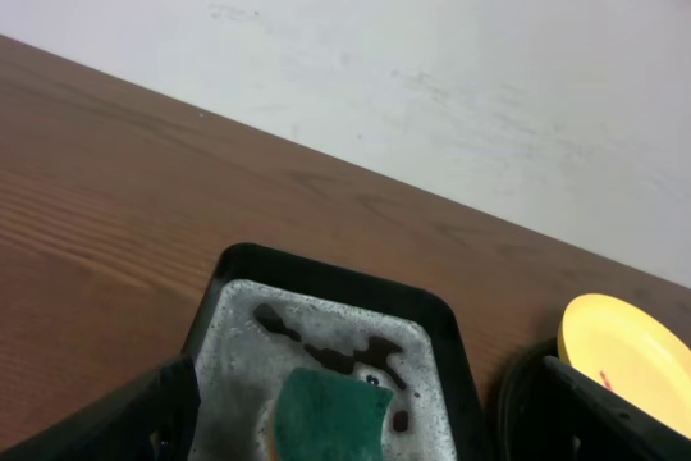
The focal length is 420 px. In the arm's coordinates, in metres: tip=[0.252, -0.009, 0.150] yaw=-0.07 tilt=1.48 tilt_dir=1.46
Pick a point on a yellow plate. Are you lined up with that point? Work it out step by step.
Yellow plate: pixel (619, 346)
Spot straight below the gripper: below the image
Error right in the image ≈ 0.332 m
Error up in the image ≈ 0.232 m
Image right, in the arm's axes = (cos(yaw), sin(yaw)) = (cos(-0.07), sin(-0.07)) = (0.998, -0.070)
Image up, in the arm's axes = (-sin(yaw), cos(yaw)) = (0.070, 0.998)
Move = error right × image right + error up × image up = 0.332 × (0.998, -0.070) + 0.232 × (0.070, 0.998) = (0.348, 0.208) m
Target = tip + move = (0.252, -0.009) + (0.348, 0.208) = (0.600, 0.199) m
Distance to move = √(0.348² + 0.208²) = 0.405 m
Lined up (within 0.02 m)? 0.405 ≥ 0.02, so no
